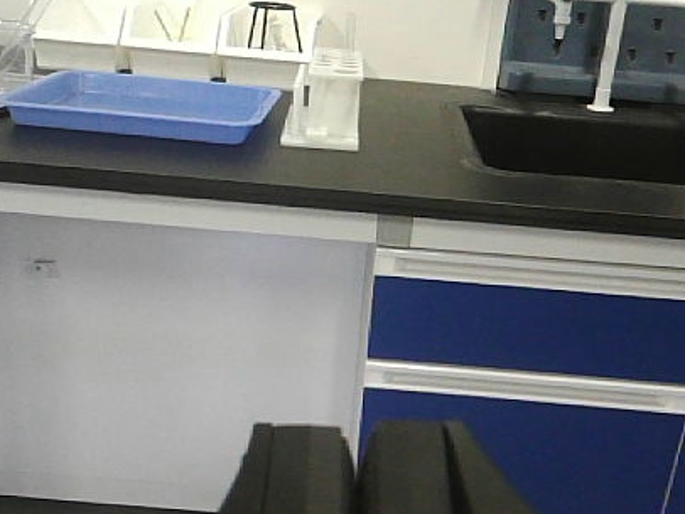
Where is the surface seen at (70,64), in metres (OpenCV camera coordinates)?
(-0.453, -0.320, 1.404)

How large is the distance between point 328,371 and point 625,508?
21.23 inches

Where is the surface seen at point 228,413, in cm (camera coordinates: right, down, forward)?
(-19.8, 27.3, 145.0)

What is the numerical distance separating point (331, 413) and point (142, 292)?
0.384 meters

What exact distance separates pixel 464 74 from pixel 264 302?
597 mm

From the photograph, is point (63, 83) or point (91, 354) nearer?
point (63, 83)

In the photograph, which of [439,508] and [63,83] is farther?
[63,83]

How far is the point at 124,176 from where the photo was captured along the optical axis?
911 millimetres

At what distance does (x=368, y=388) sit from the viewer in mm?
1010

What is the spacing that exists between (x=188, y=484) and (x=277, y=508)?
1487 mm

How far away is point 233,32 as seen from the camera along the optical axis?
145.3 cm

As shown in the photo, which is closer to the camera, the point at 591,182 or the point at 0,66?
the point at 591,182

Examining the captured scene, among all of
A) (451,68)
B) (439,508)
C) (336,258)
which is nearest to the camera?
(439,508)

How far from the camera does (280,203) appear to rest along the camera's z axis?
0.916 metres

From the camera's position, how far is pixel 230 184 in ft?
2.981

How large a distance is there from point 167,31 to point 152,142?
0.622 meters

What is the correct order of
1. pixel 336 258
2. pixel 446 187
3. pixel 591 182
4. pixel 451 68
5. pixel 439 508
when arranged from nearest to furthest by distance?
pixel 439 508
pixel 446 187
pixel 591 182
pixel 336 258
pixel 451 68

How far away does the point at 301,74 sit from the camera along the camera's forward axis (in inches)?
45.75

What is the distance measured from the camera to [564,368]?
3.247 ft

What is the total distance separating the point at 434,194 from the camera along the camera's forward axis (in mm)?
917

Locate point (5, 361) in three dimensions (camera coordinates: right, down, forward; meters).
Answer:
(-0.569, 0.178, 1.426)

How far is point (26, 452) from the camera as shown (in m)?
1.490

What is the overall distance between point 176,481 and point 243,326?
336 millimetres
